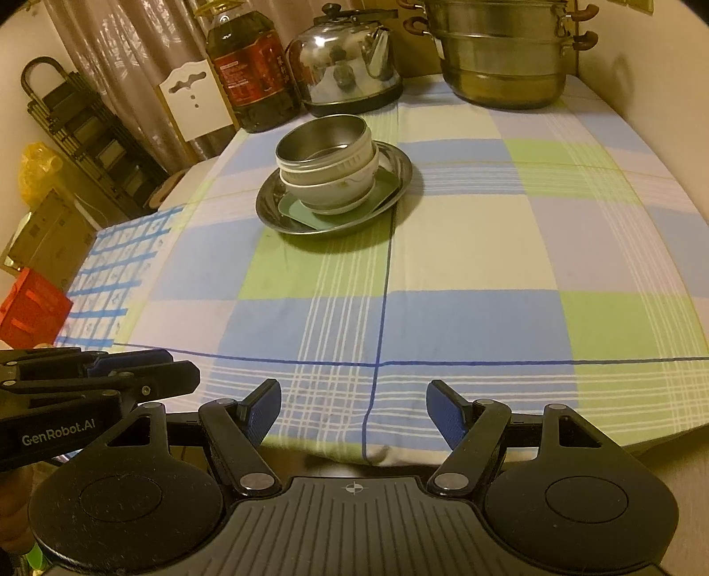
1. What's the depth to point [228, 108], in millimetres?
1278 mm
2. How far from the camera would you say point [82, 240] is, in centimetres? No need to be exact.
123 cm
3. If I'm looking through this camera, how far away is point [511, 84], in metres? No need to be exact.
0.43 m
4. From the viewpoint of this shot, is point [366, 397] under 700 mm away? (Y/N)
Y
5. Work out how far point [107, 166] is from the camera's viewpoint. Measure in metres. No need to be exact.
1.61 m
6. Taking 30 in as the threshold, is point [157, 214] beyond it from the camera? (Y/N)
Y
